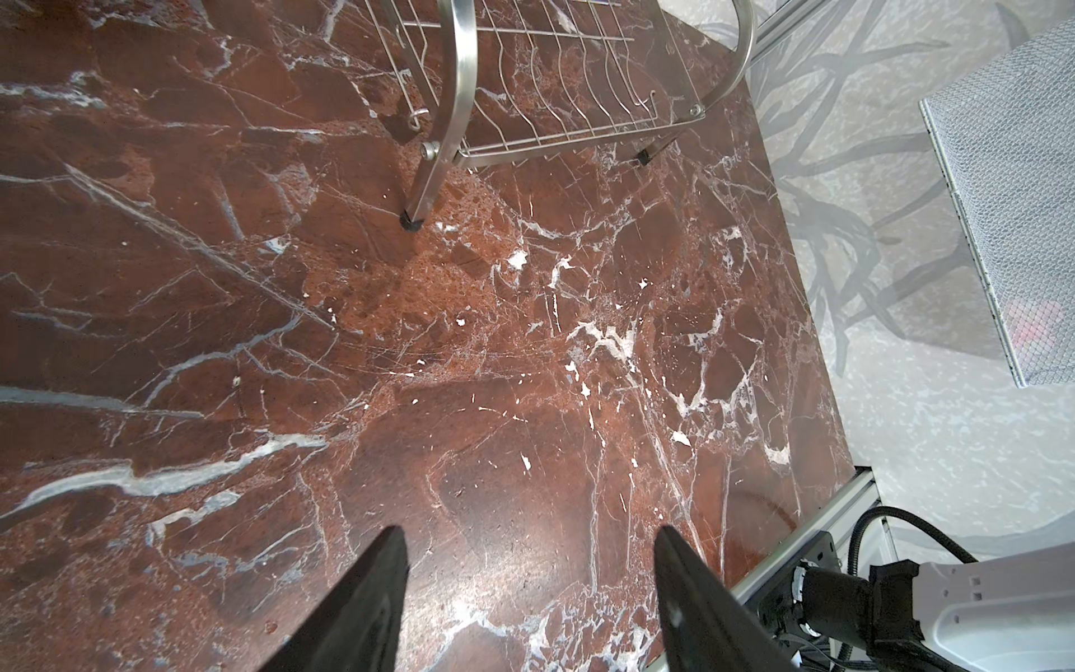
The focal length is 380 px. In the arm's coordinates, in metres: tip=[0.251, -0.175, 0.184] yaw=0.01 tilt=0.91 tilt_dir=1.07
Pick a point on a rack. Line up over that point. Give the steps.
Rack: at (543, 78)
Spot straight below the gripper: (381, 495)
Gap right in the picture ≈ 0.117 m
Gap up in the picture ≈ 0.374 m
Picture right, in the arm's axes = (cos(yaw), sin(yaw)) = (cos(0.01), sin(0.01)) = (1.000, 0.010)
Picture up, in the arm's axes = (-sin(yaw), cos(yaw)) = (-0.010, 1.000)
Move = gap right × picture right + gap up × picture up = 0.117 × (1.000, 0.010) + 0.374 × (-0.010, 1.000) = (0.113, 0.375) m
New position = tip + move = (0.251, -0.175) + (0.113, 0.375) = (0.364, 0.200) m
Distance to move = √(0.113² + 0.375²) = 0.392 m
Lined up to begin with (within 0.02 m)? 0.392 ≥ 0.02, so no
